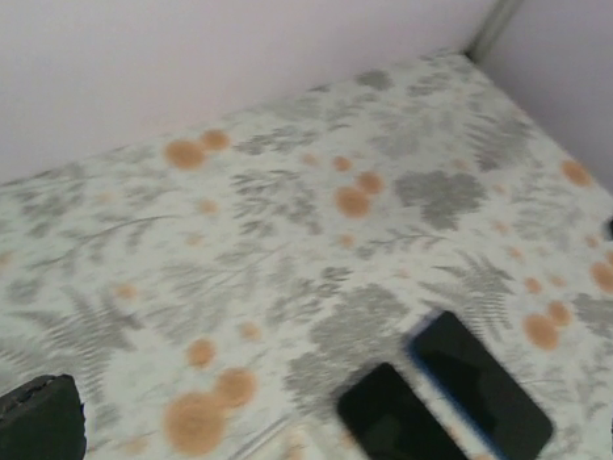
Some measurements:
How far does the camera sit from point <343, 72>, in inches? 28.2 inches
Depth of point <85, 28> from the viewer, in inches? 16.9 inches
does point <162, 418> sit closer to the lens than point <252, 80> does yes
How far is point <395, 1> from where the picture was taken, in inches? 26.1 inches
